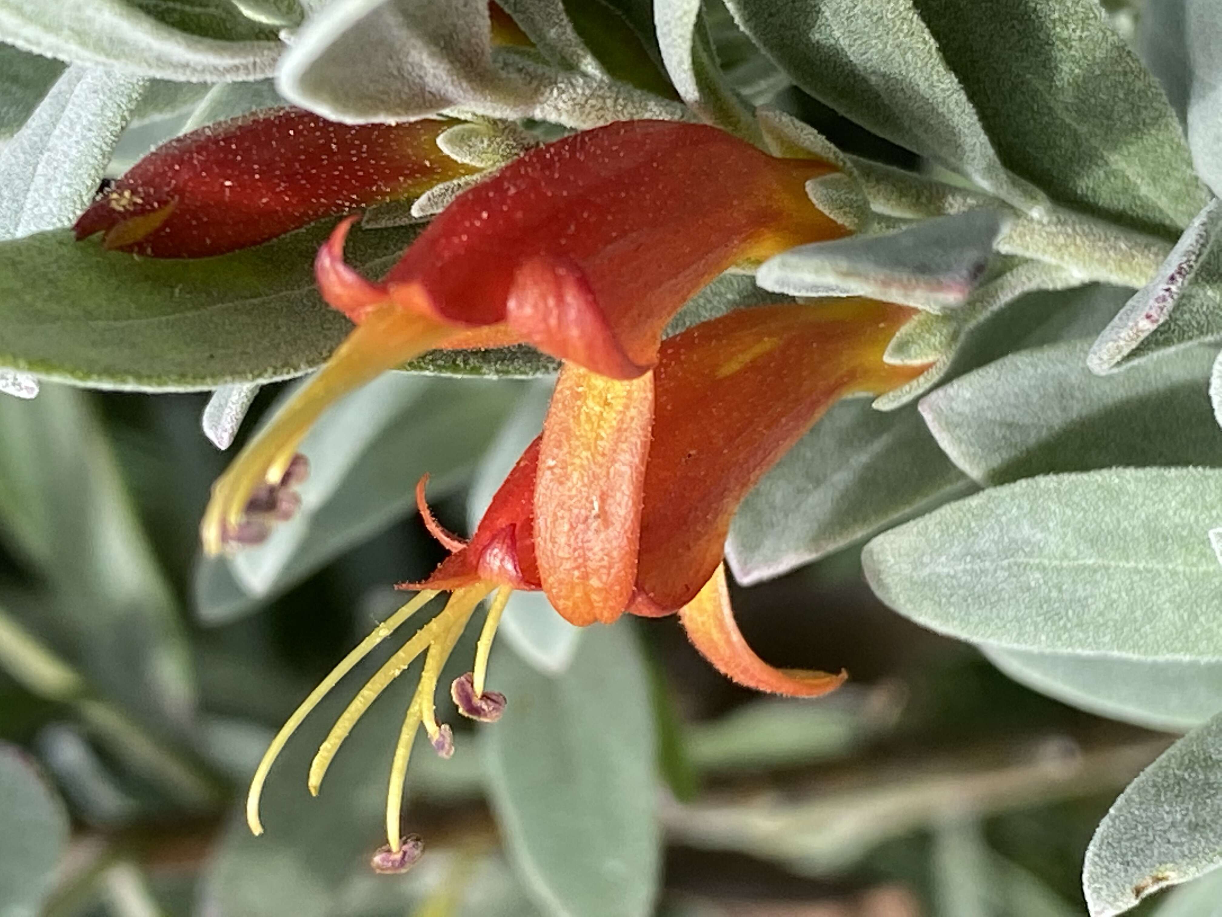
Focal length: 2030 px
Check the length of the orange corolla tube at x=677, y=515.
Options: 2.6 inches | 1.5 inches | 4.5 inches
Answer: 1.5 inches
How far apart are the tubular red flower at x=559, y=297 and the silver-green leaf at x=892, y=264 in real space, point to point?
Answer: 0.5 inches
What gripper opening do I need for the elongated narrow leaf at x=884, y=452?
Answer: 0.3 inches
